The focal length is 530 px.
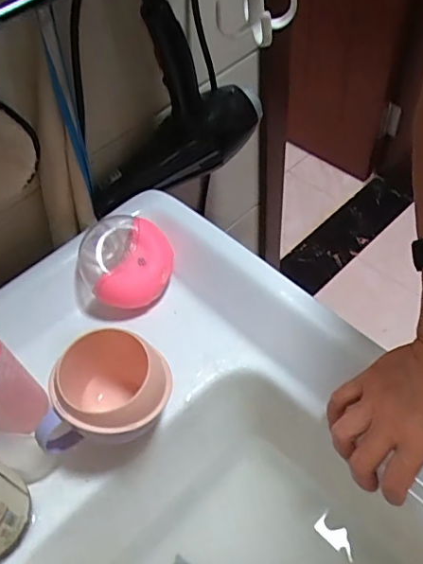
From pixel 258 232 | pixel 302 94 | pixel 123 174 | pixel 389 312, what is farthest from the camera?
pixel 302 94

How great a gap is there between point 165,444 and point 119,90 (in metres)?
0.452

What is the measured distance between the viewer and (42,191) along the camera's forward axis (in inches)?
22.43

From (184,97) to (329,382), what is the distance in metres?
0.396

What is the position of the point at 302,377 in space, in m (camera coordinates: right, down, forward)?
(0.088, 0.092, 0.511)

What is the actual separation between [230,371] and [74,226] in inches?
10.54

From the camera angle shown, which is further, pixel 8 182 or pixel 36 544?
pixel 8 182

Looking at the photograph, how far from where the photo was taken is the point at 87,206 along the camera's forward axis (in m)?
0.645

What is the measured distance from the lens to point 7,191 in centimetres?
53.6

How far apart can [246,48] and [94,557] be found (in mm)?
652

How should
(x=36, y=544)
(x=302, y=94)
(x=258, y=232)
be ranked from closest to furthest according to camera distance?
(x=36, y=544) < (x=258, y=232) < (x=302, y=94)

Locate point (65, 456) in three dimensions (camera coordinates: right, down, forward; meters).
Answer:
(-0.128, 0.154, 0.467)

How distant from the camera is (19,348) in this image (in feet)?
1.821

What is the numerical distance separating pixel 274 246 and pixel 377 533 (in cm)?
68.5

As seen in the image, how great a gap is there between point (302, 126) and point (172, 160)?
3.943ft

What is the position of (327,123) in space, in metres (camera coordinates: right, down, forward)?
(0.402, -0.547, 1.832)

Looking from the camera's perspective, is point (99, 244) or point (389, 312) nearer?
point (99, 244)

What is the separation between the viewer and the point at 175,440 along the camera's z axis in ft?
1.720

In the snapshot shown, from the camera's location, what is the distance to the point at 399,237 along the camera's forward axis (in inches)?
64.63

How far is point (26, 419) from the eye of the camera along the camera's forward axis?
490 millimetres

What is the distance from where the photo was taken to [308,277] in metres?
1.641

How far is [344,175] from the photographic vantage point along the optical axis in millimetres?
2011

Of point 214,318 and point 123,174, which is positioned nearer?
point 214,318
